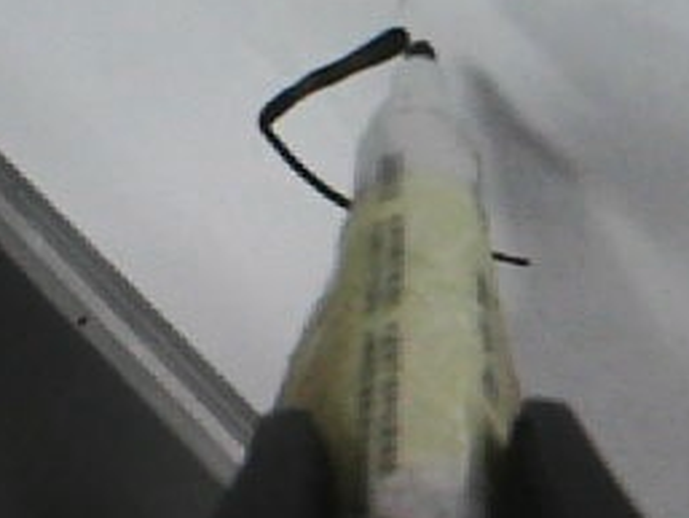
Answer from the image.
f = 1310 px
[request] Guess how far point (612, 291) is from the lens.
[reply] I'd estimate 19.3 cm.
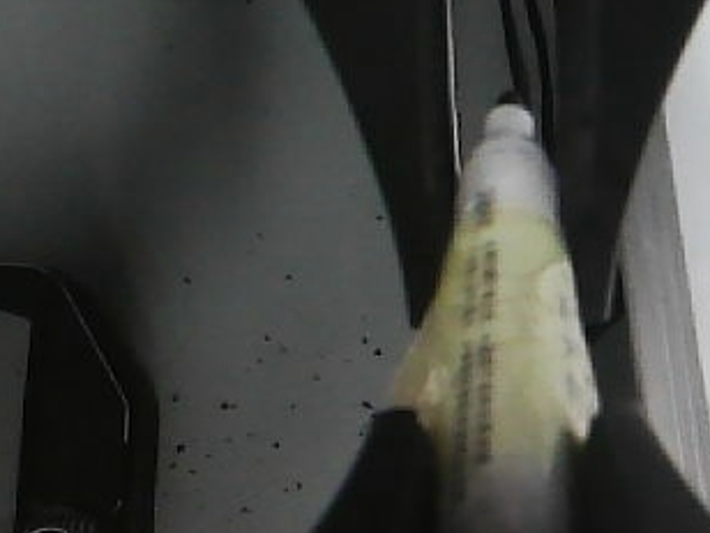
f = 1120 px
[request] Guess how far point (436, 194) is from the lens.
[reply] I'd estimate 14.2 cm.
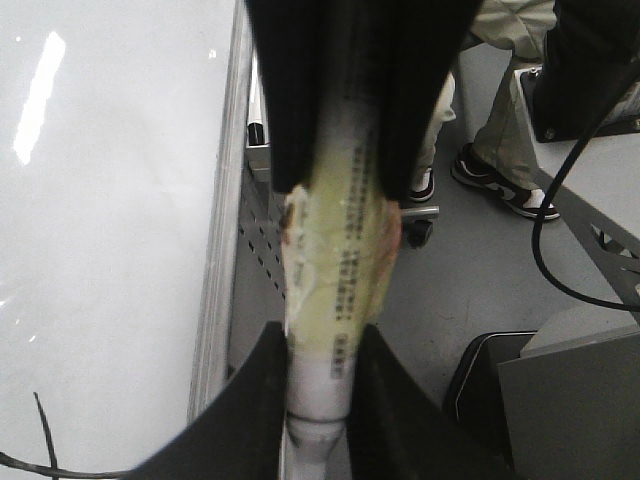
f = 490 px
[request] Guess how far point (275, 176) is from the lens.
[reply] I'd estimate 9.9 cm.
